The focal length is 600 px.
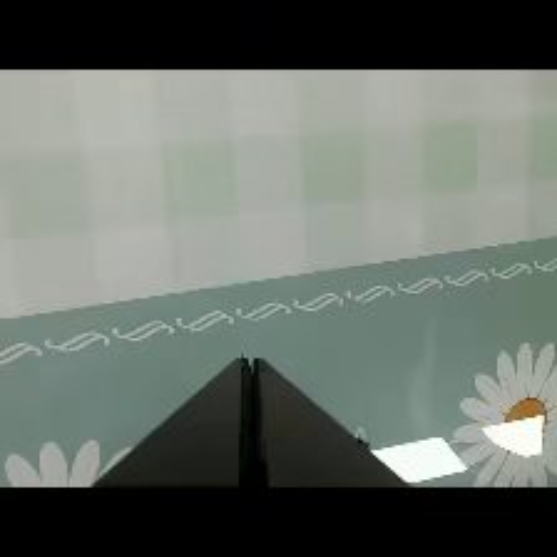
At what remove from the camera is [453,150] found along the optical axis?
0.36 m

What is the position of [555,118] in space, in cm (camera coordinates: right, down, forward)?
(18.9, -10.9, 38.2)

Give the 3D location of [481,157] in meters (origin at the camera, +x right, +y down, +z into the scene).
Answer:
(0.138, -0.081, 0.371)

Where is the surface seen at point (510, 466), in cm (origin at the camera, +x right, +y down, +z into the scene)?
(18.1, 12.8, 42.9)

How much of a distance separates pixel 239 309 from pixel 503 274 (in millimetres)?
183

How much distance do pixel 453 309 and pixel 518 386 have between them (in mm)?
83

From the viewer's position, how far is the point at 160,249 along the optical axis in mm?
320

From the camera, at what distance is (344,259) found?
35.7cm

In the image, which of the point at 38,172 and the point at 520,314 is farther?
the point at 520,314

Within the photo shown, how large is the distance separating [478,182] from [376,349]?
0.402 ft

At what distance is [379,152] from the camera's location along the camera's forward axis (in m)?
0.35

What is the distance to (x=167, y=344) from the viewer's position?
0.33 meters

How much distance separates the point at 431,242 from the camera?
0.37 m

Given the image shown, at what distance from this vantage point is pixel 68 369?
0.32m

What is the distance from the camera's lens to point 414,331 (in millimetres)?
383

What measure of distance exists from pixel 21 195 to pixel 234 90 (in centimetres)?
12.1

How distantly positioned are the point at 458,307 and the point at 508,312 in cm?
4.1

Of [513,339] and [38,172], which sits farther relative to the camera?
[513,339]

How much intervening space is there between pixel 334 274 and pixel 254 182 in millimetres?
75

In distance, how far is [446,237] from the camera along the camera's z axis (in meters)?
0.38
